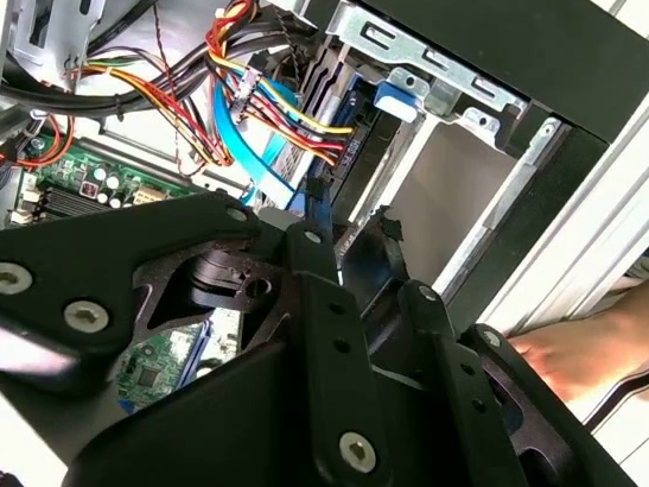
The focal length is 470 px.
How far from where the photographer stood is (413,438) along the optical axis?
0.080 m

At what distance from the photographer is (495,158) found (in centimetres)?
24.2

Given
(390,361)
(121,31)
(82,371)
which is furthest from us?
(121,31)

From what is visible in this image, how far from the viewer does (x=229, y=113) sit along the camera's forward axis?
176mm

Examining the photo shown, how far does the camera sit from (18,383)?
6.3 cm

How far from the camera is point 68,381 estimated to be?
63 millimetres

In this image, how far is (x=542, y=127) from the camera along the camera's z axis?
19.3cm

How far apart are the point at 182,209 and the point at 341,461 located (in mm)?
64

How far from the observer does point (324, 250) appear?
118 millimetres

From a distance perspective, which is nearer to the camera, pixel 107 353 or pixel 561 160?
pixel 107 353

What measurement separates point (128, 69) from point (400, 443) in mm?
303

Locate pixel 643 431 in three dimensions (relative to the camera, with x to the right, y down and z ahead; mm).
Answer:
(359, 212, 523)

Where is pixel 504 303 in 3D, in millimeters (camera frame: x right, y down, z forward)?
(176, 59, 459)

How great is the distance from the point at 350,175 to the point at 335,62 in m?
0.070

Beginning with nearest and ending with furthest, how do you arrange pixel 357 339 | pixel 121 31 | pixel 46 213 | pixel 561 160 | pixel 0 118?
1. pixel 357 339
2. pixel 561 160
3. pixel 0 118
4. pixel 121 31
5. pixel 46 213

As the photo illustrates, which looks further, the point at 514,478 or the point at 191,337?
the point at 191,337

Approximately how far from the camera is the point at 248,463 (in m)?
0.063

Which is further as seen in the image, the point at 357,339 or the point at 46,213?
the point at 46,213

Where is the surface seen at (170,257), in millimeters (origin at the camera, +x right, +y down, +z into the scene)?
(-29, 3, 89)

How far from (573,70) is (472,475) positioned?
0.164 meters

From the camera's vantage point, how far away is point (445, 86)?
197mm

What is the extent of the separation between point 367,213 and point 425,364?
0.126m

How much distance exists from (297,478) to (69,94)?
257 millimetres
